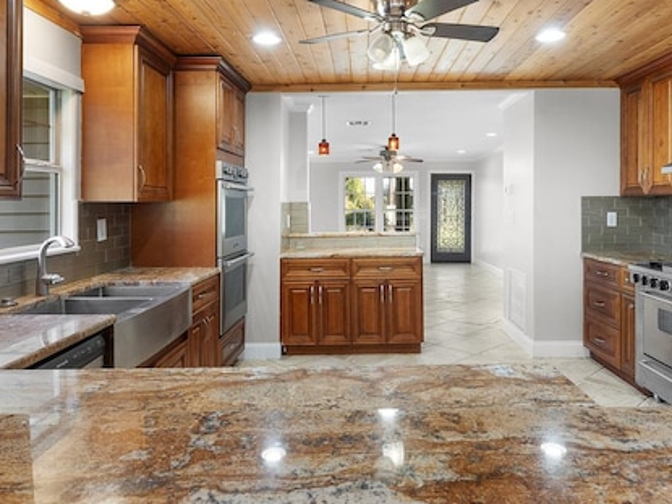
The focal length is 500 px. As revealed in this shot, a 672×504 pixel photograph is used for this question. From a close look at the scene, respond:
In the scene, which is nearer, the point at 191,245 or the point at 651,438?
the point at 651,438

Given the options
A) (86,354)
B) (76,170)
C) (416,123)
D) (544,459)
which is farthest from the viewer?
(416,123)

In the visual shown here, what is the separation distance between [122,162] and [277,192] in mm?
1573

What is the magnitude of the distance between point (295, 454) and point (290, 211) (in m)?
4.22

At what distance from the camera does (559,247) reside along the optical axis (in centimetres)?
425

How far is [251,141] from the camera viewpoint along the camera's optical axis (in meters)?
4.38

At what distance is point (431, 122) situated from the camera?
20.5 ft

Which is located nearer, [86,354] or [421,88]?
[86,354]

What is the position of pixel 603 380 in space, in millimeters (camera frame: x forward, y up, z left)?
(3758, -960, -2027)

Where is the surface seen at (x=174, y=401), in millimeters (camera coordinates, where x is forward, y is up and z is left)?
(1105, -313, 342)

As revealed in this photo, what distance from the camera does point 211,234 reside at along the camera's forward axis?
11.8 ft

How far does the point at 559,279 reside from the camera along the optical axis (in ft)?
14.0

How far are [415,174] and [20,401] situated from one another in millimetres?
10166

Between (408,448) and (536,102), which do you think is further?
(536,102)

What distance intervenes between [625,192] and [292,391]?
12.9ft

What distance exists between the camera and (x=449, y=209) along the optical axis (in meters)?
10.9

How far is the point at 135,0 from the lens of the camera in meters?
2.56

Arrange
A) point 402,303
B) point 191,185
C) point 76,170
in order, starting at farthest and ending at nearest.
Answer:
1. point 402,303
2. point 191,185
3. point 76,170

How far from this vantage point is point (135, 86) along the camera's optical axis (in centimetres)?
298

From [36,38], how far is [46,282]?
1.23 metres

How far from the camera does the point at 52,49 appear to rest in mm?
2663

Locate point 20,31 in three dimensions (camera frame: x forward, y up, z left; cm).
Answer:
(193, 86, 122)

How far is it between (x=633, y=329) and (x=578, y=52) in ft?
6.55
